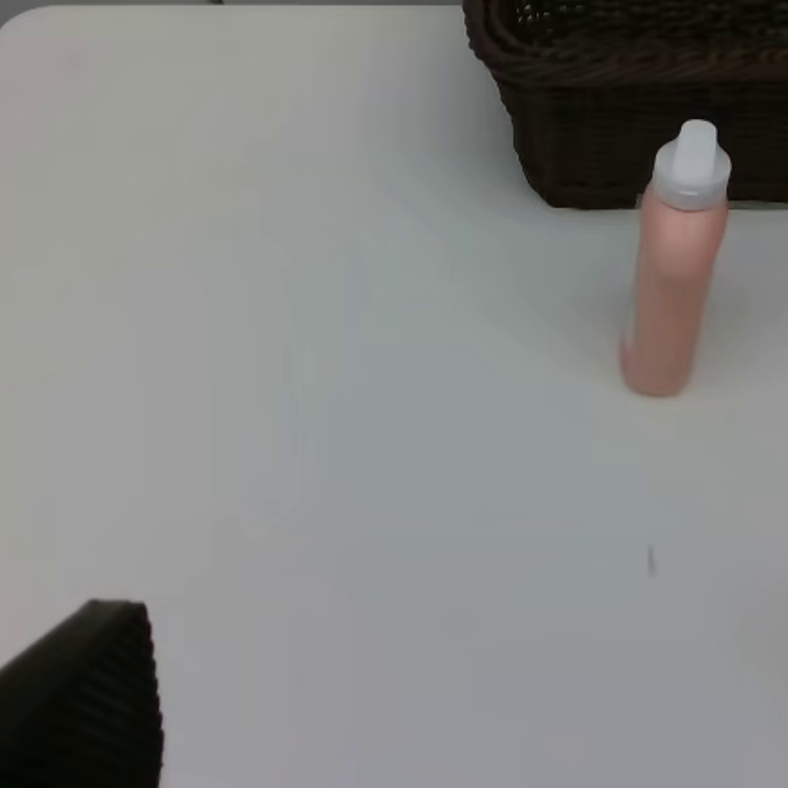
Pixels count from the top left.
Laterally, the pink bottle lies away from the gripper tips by 7.1 cm right.
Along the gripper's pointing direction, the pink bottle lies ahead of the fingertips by 28.8 cm.
